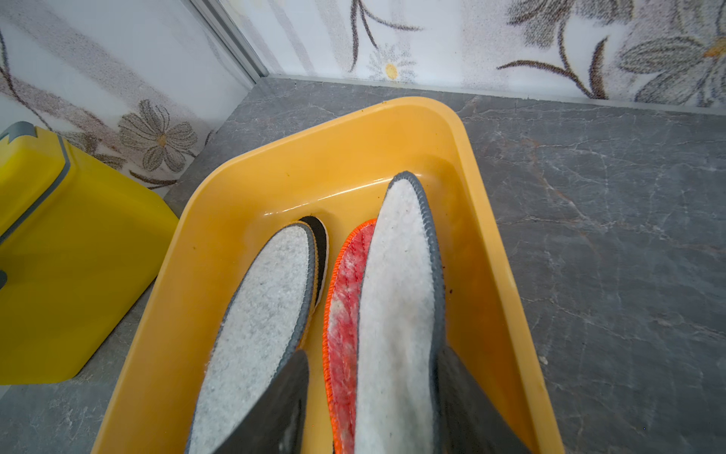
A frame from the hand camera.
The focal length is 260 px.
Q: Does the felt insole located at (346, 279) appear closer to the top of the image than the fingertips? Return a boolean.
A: True.
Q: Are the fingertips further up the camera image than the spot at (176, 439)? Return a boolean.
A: True.
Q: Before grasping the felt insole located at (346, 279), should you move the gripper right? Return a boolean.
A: false
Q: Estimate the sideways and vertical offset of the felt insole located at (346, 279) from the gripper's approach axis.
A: Go 0.017 meters to the left and 0.029 meters down.
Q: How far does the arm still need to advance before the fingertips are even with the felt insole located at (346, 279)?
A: About 0.083 meters, forward only.
